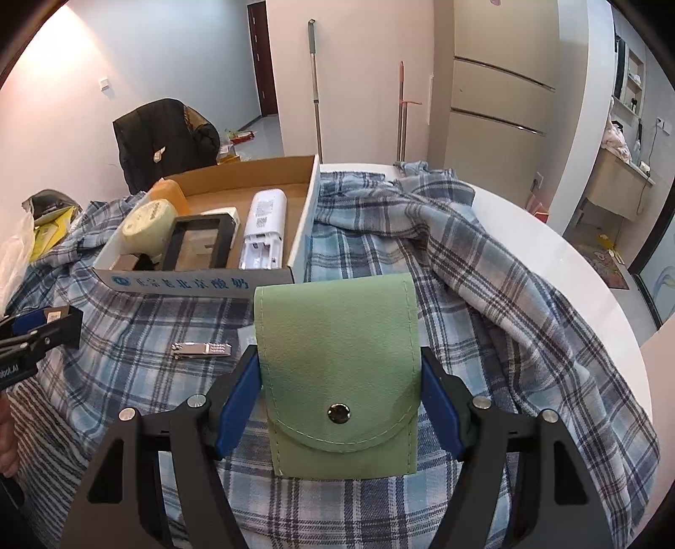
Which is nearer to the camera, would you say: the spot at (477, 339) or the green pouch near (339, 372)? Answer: the green pouch near (339, 372)
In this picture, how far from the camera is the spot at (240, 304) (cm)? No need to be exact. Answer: 20 cm
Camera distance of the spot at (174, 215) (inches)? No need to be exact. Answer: 9 in
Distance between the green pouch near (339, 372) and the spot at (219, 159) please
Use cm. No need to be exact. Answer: 233 cm
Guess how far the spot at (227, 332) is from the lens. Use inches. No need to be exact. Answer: 7 in
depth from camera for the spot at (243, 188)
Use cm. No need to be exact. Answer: 32 cm
